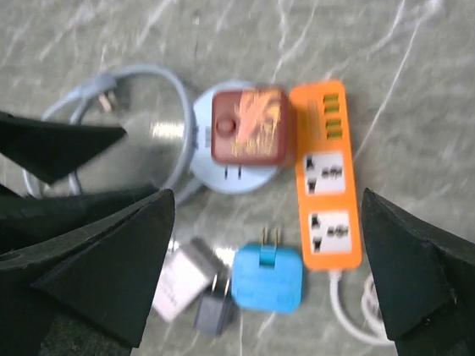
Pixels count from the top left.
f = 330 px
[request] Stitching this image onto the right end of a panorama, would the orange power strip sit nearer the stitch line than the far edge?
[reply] no
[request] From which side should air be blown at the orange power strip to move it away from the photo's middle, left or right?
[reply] left
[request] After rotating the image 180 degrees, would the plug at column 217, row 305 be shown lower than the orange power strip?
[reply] no
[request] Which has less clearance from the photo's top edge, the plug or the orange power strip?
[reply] the orange power strip
